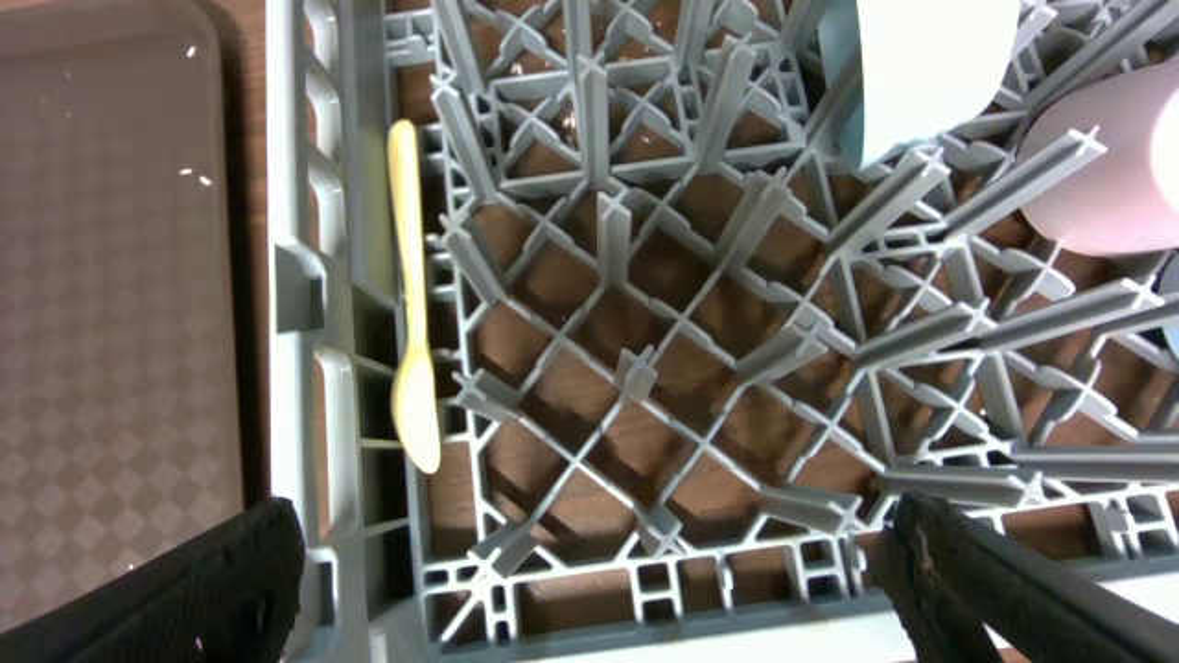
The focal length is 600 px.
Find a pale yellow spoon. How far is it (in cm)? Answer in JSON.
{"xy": [409, 293], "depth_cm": 25.8}
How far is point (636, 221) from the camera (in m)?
0.28
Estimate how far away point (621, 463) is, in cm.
26.5
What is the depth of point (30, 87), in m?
0.32
